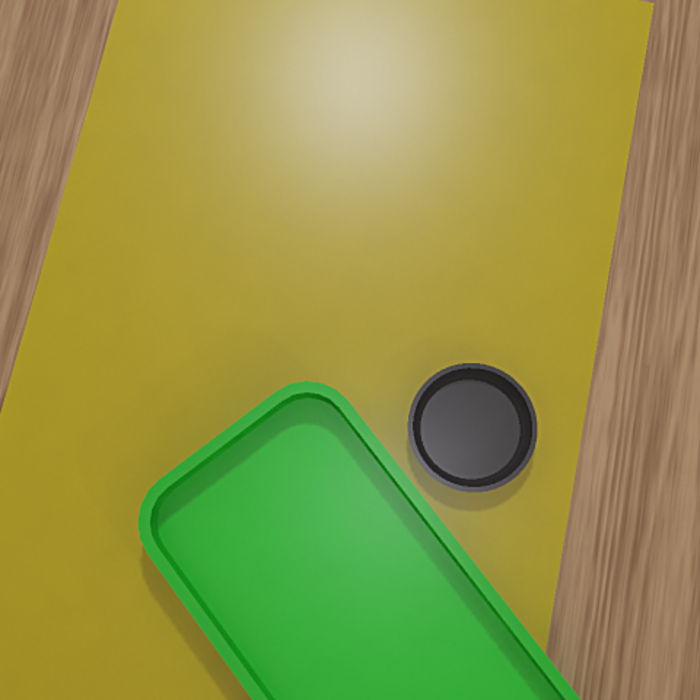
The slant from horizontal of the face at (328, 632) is 0°.
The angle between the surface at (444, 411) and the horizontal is 0°.
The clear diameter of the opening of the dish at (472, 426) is 0.075m.
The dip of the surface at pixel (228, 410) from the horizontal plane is 0°.
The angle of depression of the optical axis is 79°.
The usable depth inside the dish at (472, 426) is 0.012m.
